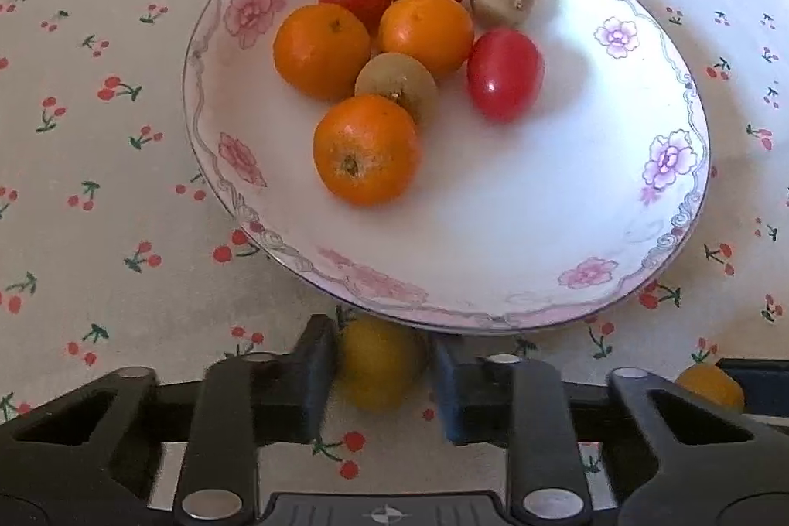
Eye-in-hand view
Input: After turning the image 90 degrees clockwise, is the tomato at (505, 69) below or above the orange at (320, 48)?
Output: below
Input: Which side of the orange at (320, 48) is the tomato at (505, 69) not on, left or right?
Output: left
